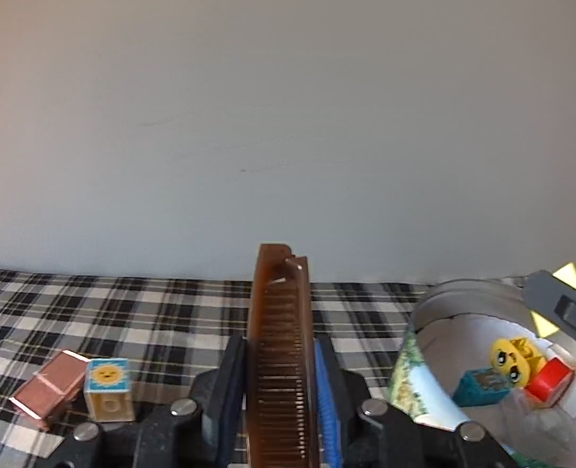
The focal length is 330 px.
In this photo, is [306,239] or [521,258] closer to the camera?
[306,239]

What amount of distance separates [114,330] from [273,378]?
24.1 cm

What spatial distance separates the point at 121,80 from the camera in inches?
11.74

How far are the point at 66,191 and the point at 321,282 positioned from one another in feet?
1.141

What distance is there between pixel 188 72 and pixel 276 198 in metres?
0.176

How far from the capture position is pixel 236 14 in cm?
29.1

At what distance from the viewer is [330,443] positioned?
0.227 feet

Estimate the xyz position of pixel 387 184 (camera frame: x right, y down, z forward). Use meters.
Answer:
(0.122, -0.063, 0.385)

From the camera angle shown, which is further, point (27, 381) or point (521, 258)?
point (521, 258)

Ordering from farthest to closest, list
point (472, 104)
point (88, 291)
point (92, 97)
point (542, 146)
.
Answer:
1. point (542, 146)
2. point (472, 104)
3. point (88, 291)
4. point (92, 97)

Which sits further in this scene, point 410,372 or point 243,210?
point 243,210

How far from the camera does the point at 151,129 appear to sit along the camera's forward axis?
0.324 metres

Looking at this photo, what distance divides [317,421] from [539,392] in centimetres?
23.7

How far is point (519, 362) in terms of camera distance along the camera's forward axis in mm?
222

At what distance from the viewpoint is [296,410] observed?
9.8 cm

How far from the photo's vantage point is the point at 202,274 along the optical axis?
0.390 m

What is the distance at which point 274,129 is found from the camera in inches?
13.59

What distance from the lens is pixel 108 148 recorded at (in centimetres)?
32.2

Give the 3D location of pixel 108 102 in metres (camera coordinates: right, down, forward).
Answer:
(-0.199, -0.154, 0.304)

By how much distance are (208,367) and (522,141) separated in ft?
1.685

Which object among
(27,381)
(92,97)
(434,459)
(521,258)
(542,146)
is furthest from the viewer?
(521,258)

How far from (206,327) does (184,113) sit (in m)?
0.228

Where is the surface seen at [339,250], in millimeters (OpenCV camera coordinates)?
(65, 20, 408)
